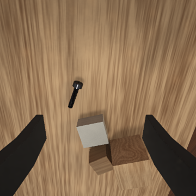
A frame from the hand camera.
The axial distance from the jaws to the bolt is 62mm.
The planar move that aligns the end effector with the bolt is 20mm left and 11mm up.
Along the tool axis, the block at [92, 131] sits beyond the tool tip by 56mm.
